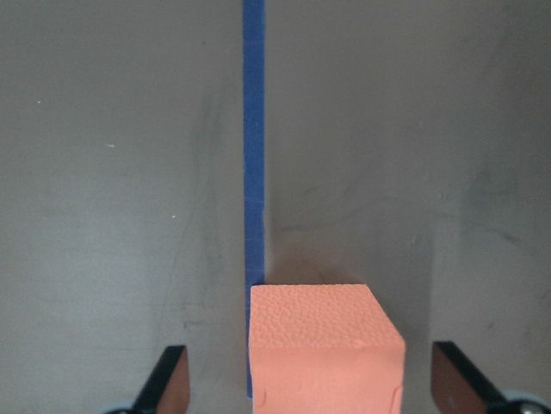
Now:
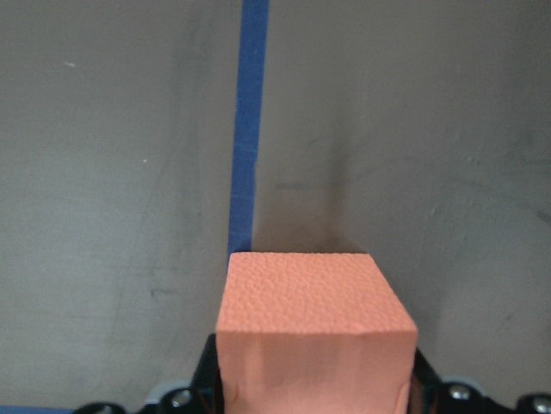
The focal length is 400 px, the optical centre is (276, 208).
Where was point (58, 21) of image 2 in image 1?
[100, 114]
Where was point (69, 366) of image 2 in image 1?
[117, 393]
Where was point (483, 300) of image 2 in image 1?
[465, 312]
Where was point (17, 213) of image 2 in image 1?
[72, 266]
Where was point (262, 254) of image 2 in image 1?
[277, 287]
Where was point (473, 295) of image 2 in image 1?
[457, 308]
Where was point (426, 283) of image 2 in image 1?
[415, 301]
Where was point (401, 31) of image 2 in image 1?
[372, 99]
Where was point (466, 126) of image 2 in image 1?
[433, 169]
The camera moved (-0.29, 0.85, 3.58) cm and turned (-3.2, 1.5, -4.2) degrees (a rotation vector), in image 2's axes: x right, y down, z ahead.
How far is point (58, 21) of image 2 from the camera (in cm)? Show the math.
In image 1: (100, 114)
Lens distortion: small
With the camera's turn undone = (100, 114) rotated by (3.2, -1.5, 4.2) degrees = (93, 75)
Parallax in y = 75 - 21 = 54 px
Pixels from centre = 75 - 208 = -133 px
Depth = (focal length * move down - pixels from centre * move ahead) / parallax = (400 * 0.85 - (-133) * 3.58) / 54 = (340 - (-476.14)) / 54 = 816.14 / 54 = 15.1 cm
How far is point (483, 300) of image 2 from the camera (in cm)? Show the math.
In image 1: (465, 312)
Lens distortion: small
With the camera's turn undone = (465, 312) rotated by (3.2, -1.5, 4.2) degrees = (443, 300)
Parallax in x = 443 - 483 = -40 px
Pixels from centre = 443 - 276 = 167 px
Depth = (focal length * move right - pixels from centre * move ahead) / parallax = (400 * (-0.29) - 167 * 3.58) / (-40) = (-116 - 597.86) / (-40) = -713.86 / (-40) = 17.8 cm
